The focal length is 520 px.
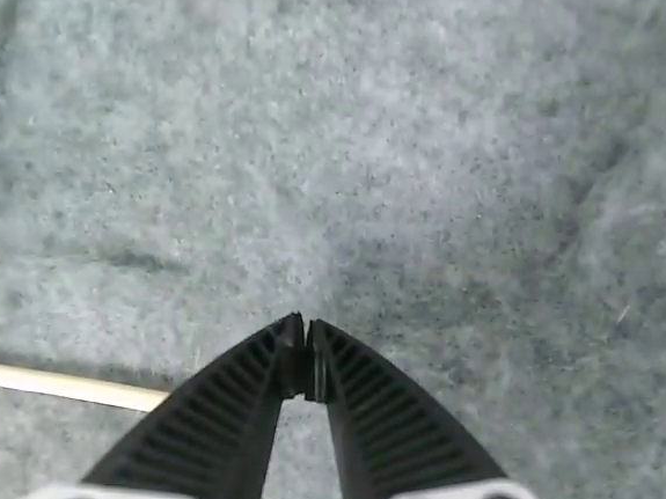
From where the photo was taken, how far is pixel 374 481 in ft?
0.26

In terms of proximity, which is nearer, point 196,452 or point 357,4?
point 196,452

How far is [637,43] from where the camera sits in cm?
13.4

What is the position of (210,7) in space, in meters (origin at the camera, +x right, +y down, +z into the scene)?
(-0.034, -0.066, 0.144)

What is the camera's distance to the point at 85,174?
147 millimetres

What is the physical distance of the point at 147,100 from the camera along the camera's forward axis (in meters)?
0.15

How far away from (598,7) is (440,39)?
0.04 metres

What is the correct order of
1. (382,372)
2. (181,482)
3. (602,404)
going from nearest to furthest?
(181,482) < (382,372) < (602,404)

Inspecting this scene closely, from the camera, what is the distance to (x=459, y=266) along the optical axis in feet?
0.46

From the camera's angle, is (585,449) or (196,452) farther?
(585,449)

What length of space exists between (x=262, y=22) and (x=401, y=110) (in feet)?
0.15

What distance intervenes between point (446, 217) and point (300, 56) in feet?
0.19

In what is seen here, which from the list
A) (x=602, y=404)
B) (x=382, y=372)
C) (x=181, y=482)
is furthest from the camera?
(x=602, y=404)

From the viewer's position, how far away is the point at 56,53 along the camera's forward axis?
147 millimetres

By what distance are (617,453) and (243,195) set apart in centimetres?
12.0

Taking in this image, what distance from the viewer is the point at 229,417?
0.09 m

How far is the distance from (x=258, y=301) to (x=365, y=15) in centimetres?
8.3

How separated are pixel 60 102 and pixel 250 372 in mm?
97

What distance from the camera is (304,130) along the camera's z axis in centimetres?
14.3

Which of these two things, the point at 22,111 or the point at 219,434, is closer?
the point at 219,434

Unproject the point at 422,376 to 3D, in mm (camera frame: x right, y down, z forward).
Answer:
(24, 34, 139)

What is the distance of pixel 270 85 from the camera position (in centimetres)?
14.3

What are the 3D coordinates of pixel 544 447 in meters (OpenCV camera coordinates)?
(0.055, 0.052, 0.136)
